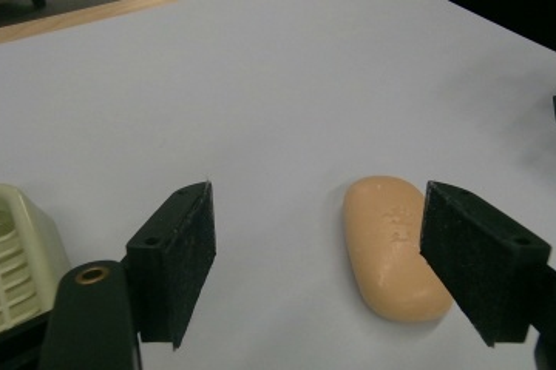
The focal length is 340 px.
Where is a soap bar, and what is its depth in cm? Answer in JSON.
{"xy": [403, 292], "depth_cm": 17.3}
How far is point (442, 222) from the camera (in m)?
0.089
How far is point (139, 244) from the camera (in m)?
0.067
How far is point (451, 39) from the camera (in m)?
0.373
